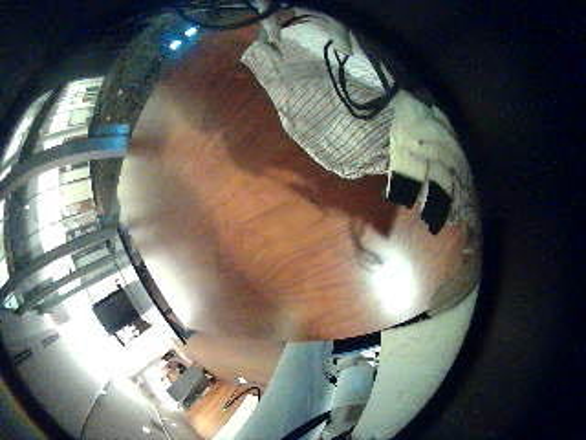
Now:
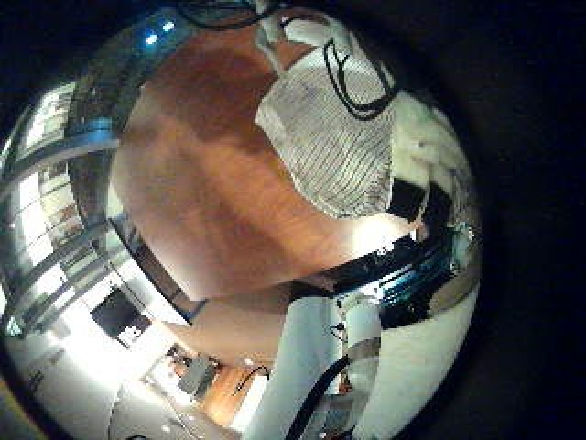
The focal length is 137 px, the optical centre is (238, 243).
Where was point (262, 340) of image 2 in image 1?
[260, 362]
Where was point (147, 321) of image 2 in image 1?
[146, 324]
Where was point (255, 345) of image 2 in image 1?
[253, 365]
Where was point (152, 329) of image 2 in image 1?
[151, 331]
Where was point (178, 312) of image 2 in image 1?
[171, 327]
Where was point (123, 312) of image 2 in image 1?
[124, 311]
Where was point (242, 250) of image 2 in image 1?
[232, 302]
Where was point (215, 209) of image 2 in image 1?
[205, 255]
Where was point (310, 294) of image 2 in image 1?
hidden
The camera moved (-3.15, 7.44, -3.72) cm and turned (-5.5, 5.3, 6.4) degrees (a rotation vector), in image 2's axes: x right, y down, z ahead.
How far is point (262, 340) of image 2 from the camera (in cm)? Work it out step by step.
In image 1: (260, 362)
Lens distortion: too large to triangulate
Depth: about 197.5 cm
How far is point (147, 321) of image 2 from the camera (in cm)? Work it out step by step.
In image 1: (146, 324)
Lens distortion: too large to triangulate
Depth: about 456.1 cm
